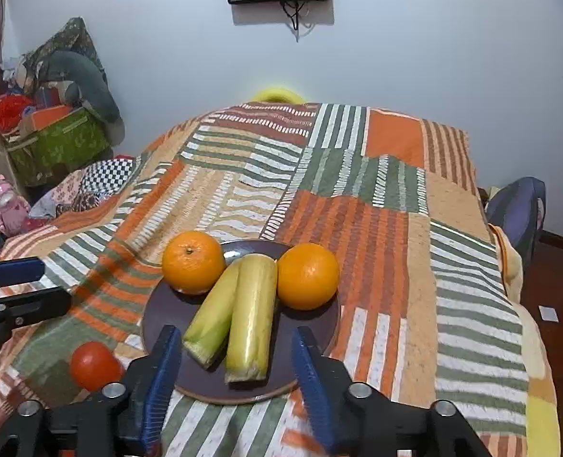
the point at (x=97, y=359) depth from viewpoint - 200 mm.
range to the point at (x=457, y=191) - 452 mm.
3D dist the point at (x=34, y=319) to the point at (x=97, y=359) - 111 mm.
